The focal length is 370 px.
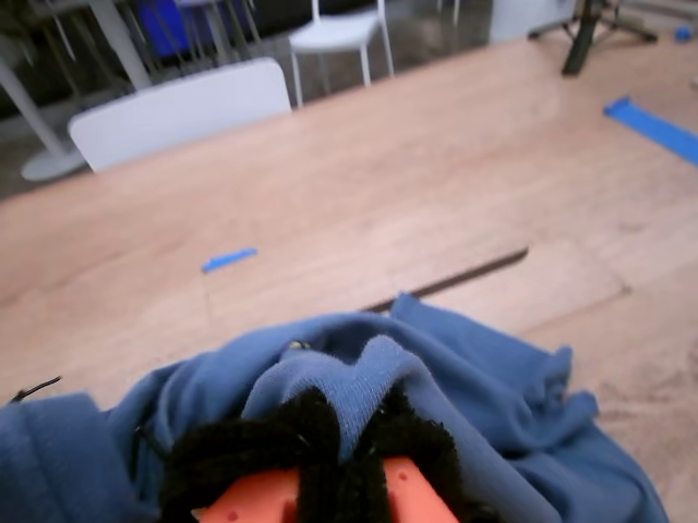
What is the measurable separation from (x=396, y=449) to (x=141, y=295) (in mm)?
442

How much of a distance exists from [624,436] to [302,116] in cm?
66.0

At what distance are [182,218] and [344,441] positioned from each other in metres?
0.524

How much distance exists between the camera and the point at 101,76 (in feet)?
9.312

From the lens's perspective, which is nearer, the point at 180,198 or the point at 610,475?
the point at 610,475

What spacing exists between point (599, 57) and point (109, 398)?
912mm

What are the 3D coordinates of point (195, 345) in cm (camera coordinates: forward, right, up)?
(39.4, -13.0, -9.1)

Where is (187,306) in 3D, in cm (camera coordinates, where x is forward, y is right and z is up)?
(43.4, -15.3, -5.4)

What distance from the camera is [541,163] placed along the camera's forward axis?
0.487 m

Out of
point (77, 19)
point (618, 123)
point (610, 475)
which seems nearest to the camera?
point (610, 475)

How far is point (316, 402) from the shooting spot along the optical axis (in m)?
0.095

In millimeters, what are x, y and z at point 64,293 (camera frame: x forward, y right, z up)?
(491, -334, -44)

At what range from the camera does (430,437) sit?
91 millimetres

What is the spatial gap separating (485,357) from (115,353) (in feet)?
1.227

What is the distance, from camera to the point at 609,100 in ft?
1.821

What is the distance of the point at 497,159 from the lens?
0.510m

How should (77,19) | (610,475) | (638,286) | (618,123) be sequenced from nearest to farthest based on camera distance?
(610,475)
(638,286)
(618,123)
(77,19)

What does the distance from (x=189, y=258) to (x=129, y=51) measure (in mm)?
1923

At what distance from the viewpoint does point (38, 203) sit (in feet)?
2.202

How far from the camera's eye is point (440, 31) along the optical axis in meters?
2.814

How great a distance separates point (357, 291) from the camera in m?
0.402

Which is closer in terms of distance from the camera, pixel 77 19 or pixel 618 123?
pixel 618 123

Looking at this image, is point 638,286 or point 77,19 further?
point 77,19
